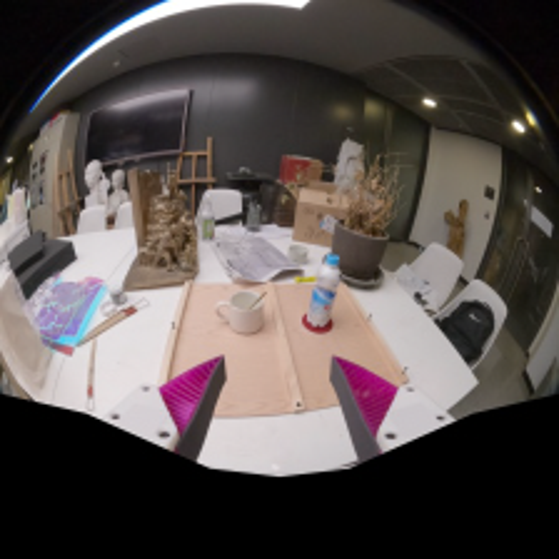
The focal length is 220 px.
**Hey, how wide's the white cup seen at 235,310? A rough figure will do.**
104 millimetres.

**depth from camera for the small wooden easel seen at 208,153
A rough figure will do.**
2092 millimetres.

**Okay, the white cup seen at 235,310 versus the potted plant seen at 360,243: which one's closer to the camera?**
The white cup.

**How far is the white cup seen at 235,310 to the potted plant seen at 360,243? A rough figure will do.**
493 millimetres.

